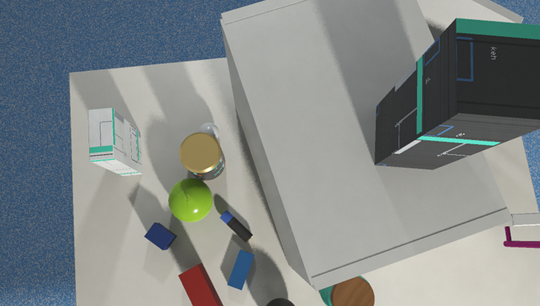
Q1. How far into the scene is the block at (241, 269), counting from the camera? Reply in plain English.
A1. 81.2 cm.

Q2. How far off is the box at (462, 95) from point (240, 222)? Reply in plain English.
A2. Around 59.4 cm, point to point.

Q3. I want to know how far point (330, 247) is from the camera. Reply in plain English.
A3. About 48.8 cm from the camera.

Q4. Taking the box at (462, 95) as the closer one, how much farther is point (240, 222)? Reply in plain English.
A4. 53.5 cm behind.

